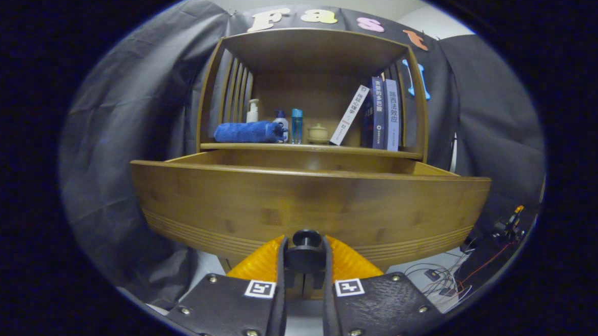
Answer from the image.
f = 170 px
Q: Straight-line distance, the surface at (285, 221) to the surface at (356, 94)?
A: ~500 millimeters
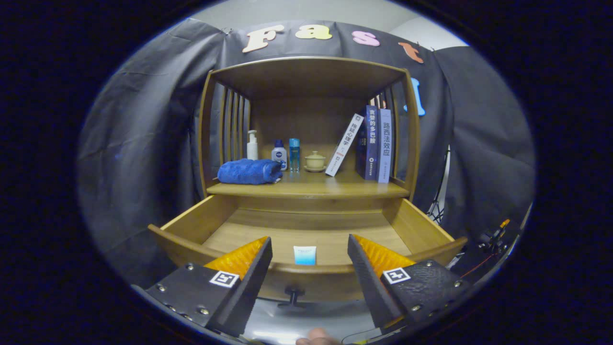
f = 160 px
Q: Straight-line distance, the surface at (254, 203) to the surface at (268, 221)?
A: ~96 millimeters
